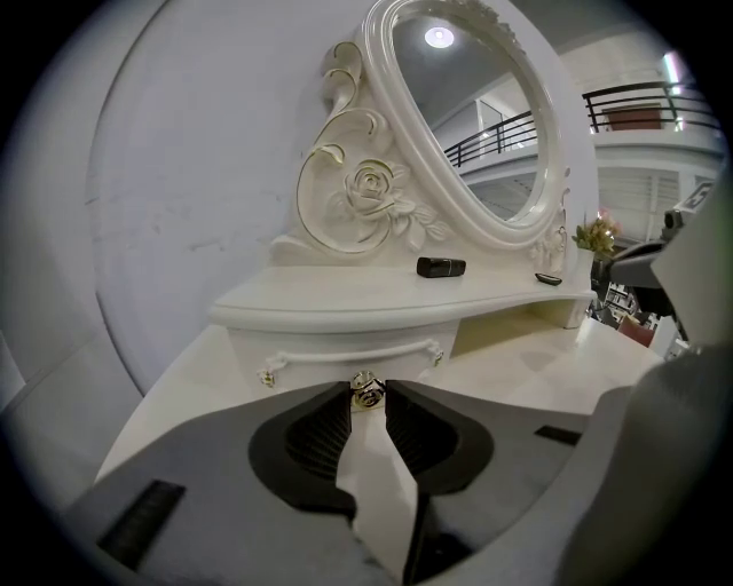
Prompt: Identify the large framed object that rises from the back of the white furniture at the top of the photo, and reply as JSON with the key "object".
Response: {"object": "mirror"}

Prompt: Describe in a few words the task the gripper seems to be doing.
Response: Grasping a knob, perhaps to open a drawer

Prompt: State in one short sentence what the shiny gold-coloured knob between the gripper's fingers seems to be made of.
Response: It seems to be made of metal.

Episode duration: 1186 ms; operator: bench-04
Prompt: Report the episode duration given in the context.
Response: 1186 ms

Prompt: What is the Euclidean distance between pixel (294, 385) and the little white drawer located at (345, 358)? No need to be exact.
Response: 0.04m

Prompt: Camera-wise, pixel (316, 180) or pixel (294, 385), which is closer?
Response: pixel (294, 385)

